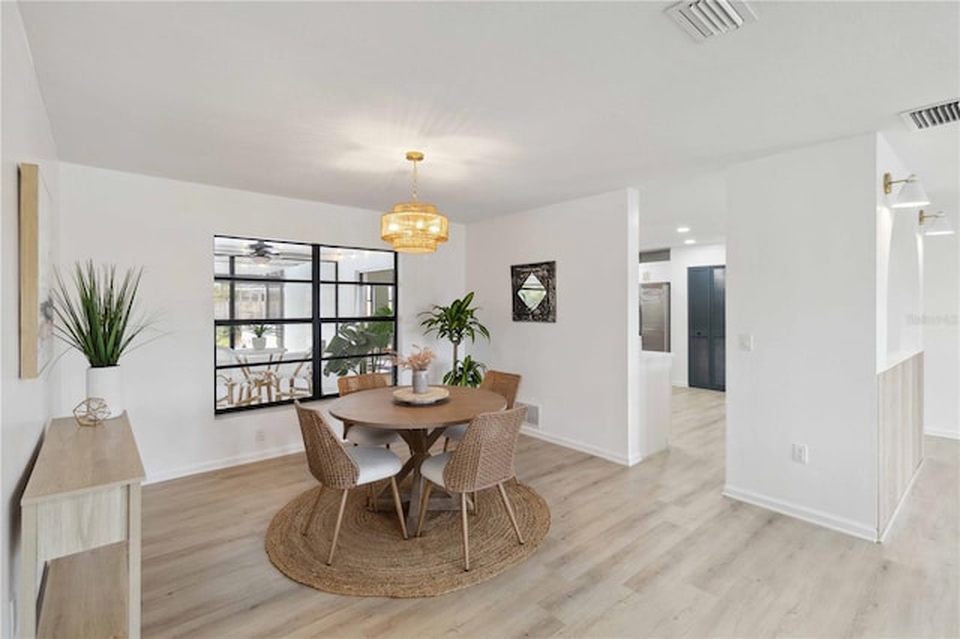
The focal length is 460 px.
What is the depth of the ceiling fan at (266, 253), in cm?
437.1
